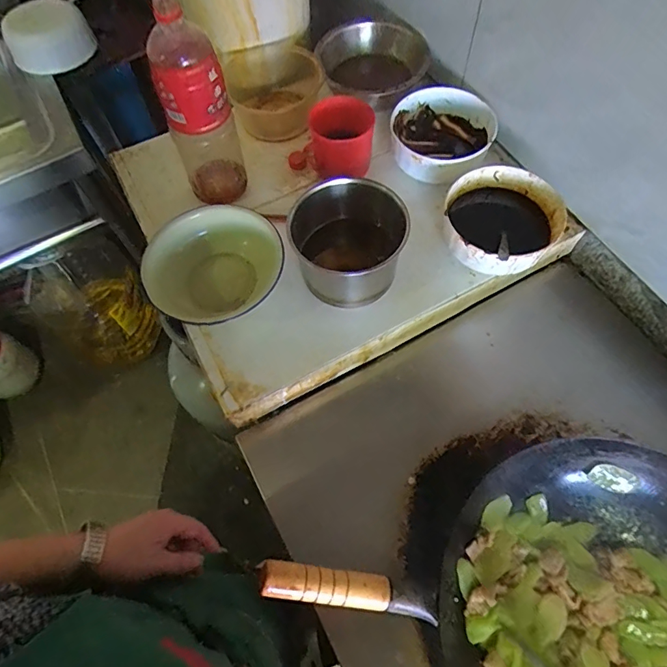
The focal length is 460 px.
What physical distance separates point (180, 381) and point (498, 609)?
0.745 m

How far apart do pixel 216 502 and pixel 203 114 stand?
114.5cm

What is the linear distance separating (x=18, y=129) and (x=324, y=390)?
1102 millimetres

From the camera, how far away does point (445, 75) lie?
0.842 meters

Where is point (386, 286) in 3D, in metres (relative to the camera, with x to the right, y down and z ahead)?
(0.077, -0.068, 0.667)

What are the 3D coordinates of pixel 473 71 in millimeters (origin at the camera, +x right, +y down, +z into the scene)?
(240, -449, 787)

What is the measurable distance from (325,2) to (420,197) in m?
0.654

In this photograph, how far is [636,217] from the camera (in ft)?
2.086

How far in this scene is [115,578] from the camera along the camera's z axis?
0.441 metres

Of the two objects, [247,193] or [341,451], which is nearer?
[341,451]

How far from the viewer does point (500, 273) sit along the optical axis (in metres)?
0.670

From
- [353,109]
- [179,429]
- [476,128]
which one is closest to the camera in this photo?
[353,109]

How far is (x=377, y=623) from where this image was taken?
58.0 centimetres

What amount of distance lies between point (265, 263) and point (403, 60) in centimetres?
50.2

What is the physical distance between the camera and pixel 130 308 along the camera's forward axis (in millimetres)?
1416

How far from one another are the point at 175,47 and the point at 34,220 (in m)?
0.612

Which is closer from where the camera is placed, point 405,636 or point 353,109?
point 405,636

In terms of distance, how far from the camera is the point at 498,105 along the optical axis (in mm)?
784

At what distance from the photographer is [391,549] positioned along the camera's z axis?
23.51 inches

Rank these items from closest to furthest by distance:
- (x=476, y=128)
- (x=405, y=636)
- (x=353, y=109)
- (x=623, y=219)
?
1. (x=405, y=636)
2. (x=623, y=219)
3. (x=353, y=109)
4. (x=476, y=128)

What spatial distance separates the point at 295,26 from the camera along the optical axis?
34.98 inches

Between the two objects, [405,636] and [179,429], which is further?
[179,429]

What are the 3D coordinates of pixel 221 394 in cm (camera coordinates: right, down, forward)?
(-15.9, 8.6, 64.7)
